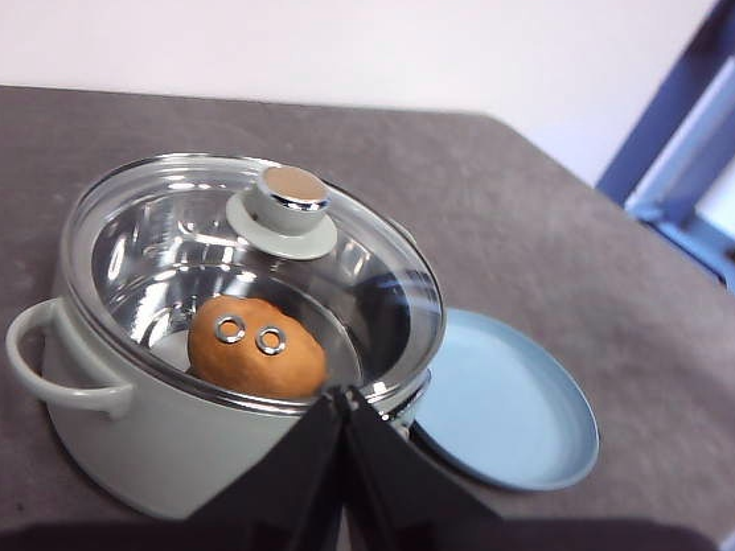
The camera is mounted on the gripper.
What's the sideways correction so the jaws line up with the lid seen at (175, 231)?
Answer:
Left 4.8 inches
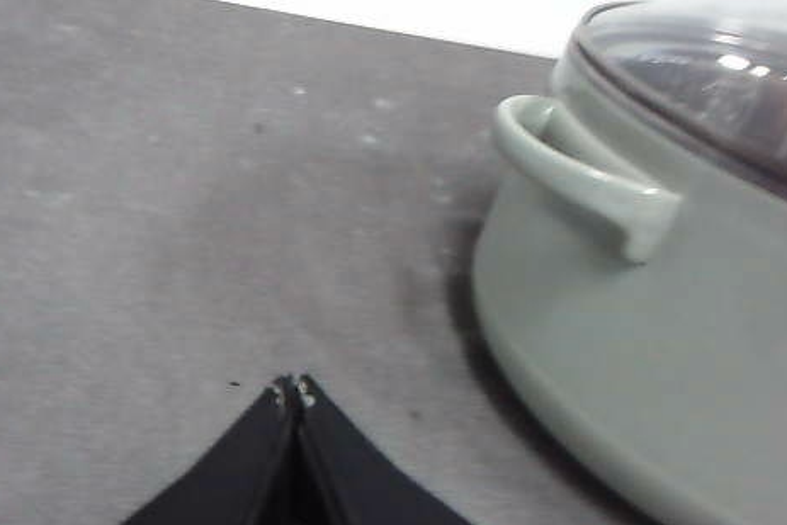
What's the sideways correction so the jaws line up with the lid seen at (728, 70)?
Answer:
Right 8.2 inches
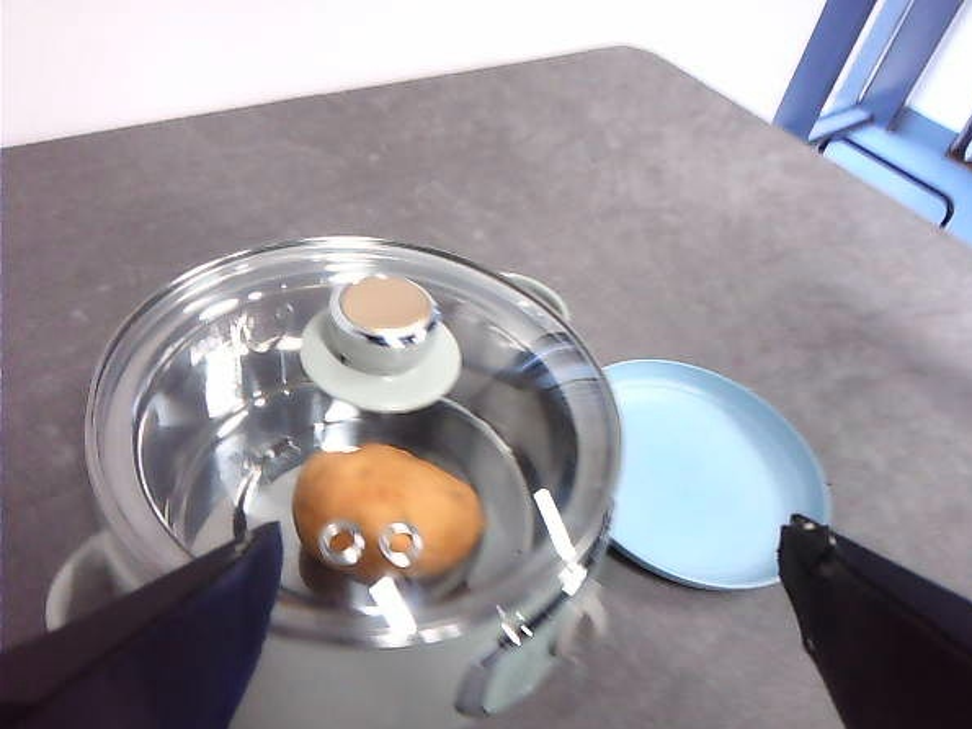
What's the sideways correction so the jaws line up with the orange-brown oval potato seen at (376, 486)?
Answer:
Left 2.9 inches
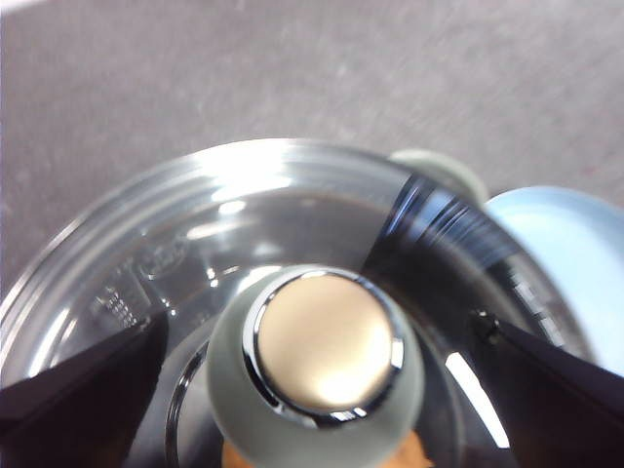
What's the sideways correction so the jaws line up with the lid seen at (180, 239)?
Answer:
Left 2.7 inches
